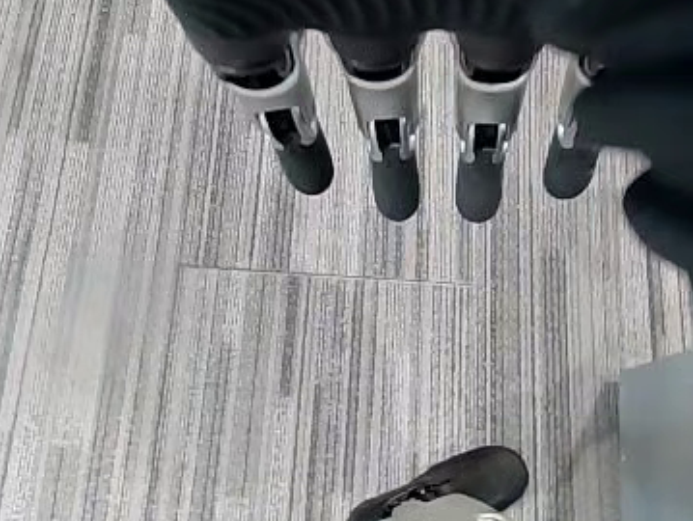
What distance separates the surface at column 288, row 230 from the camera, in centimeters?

Around 62.7 centimeters

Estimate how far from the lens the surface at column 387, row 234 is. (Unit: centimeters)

Around 62.8 centimeters

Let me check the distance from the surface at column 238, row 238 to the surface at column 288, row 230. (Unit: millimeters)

Around 49 millimeters

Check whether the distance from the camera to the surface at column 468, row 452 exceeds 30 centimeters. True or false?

True

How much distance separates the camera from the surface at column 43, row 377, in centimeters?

Around 59.0 centimeters

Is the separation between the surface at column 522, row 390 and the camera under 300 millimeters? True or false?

False

